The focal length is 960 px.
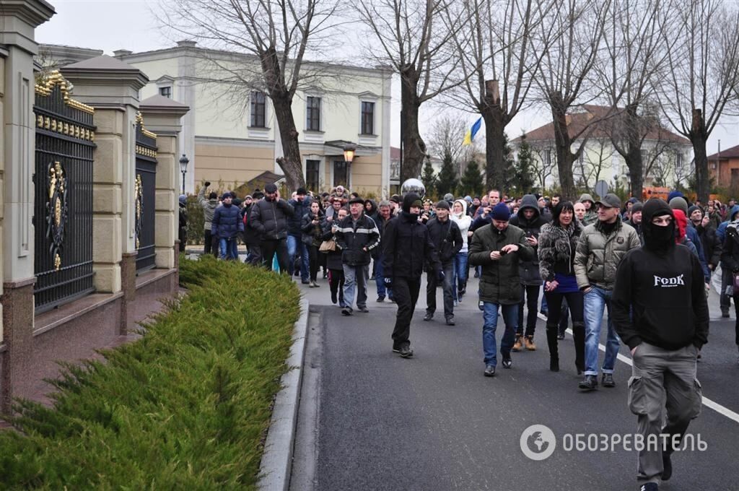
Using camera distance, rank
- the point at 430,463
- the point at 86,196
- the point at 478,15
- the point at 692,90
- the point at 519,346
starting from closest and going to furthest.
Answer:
the point at 430,463, the point at 86,196, the point at 519,346, the point at 478,15, the point at 692,90

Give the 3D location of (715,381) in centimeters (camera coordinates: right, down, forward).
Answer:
(374, 147, 1032)

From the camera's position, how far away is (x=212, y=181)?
54.6 metres

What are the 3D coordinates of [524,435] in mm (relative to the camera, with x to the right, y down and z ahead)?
(1234, 1516, 7621)

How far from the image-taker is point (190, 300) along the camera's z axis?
10.7 meters

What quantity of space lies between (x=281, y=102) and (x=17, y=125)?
945 inches

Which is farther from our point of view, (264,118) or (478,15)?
(264,118)

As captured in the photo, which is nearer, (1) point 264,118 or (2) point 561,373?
(2) point 561,373

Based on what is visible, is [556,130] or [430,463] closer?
[430,463]

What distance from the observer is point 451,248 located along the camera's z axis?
51.1 feet

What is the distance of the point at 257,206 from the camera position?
18.0m

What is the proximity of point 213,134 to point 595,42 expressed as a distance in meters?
25.5

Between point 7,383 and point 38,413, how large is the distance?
1418 millimetres

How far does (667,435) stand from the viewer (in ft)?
21.2

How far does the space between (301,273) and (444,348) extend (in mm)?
8934

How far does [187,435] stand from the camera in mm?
4938

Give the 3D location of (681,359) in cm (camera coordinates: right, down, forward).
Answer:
(208, 76, 636)

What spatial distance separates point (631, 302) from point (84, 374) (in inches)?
145

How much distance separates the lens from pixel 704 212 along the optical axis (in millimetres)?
23078

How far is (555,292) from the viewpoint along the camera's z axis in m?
10.5

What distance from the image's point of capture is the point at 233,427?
5.38m

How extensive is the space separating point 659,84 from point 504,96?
11.5 meters

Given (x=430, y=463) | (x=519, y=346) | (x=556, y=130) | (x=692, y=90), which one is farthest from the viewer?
(x=692, y=90)
